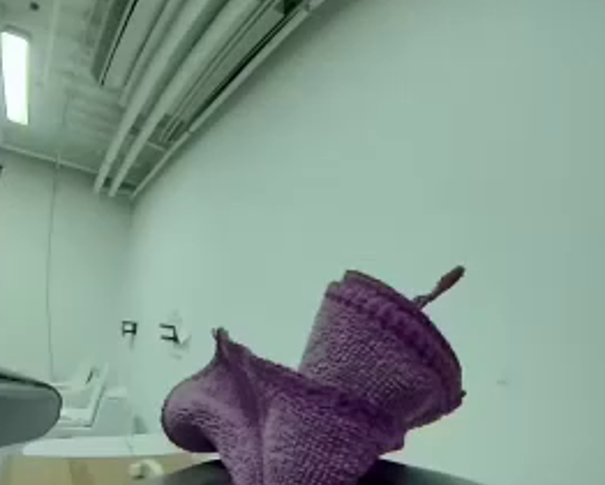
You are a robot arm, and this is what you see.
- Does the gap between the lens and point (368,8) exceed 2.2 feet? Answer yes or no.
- yes
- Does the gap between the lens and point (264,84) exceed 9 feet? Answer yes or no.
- no
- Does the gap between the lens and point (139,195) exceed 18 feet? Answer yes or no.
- no
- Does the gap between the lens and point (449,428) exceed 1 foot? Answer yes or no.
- yes
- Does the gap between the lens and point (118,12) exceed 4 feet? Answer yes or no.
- yes
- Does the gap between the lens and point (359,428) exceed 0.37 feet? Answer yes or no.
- no
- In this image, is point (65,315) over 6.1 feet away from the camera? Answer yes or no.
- yes
